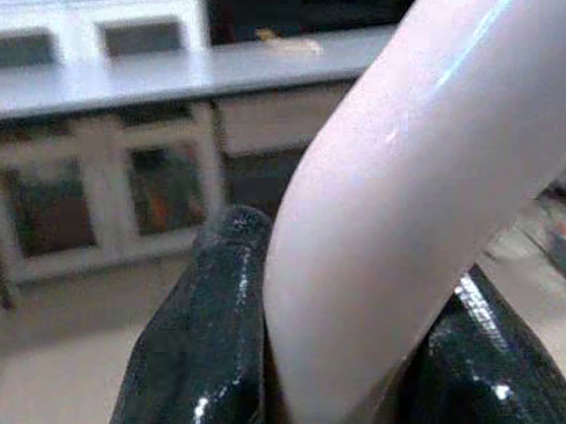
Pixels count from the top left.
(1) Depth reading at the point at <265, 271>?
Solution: 0.066 meters
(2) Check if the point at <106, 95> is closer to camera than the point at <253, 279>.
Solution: no
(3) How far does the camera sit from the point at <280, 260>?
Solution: 0.063 meters
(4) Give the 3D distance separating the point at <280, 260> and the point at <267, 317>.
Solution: 0.007 meters
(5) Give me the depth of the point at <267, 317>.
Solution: 0.065 meters
